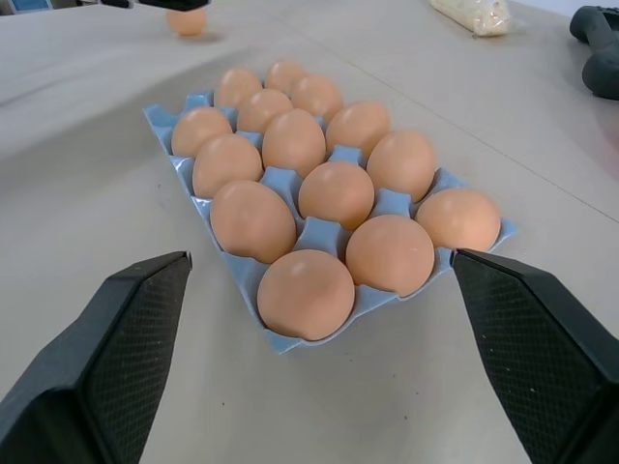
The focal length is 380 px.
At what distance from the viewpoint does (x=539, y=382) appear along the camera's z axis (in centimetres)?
6.7

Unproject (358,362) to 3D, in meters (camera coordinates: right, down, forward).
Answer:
(0.025, 0.060, 0.173)

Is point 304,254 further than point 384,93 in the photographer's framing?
No

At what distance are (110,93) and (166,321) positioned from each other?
1.159ft

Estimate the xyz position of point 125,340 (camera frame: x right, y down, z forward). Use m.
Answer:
(-0.031, 0.019, 0.065)

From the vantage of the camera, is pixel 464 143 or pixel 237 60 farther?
pixel 237 60

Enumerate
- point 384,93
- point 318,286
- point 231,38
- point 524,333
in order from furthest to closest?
point 231,38, point 384,93, point 318,286, point 524,333

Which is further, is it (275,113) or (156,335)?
(275,113)

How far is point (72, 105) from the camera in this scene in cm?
34.8

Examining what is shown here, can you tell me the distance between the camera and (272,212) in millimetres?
189

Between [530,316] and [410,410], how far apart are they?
4.10 inches

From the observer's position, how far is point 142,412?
0.07m

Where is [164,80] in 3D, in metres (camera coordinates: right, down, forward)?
(-0.137, -0.149, 0.375)

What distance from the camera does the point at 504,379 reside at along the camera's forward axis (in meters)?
0.08

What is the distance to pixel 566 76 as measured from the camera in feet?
1.26

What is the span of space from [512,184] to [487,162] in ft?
0.09

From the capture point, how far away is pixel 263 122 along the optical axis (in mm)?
255

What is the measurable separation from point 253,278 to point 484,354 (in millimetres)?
107

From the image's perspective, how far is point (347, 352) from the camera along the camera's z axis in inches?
6.97

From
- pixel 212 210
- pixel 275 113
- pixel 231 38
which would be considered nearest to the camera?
pixel 212 210

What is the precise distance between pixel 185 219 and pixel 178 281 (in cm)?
16.0

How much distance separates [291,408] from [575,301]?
122 millimetres

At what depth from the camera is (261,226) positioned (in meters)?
0.19
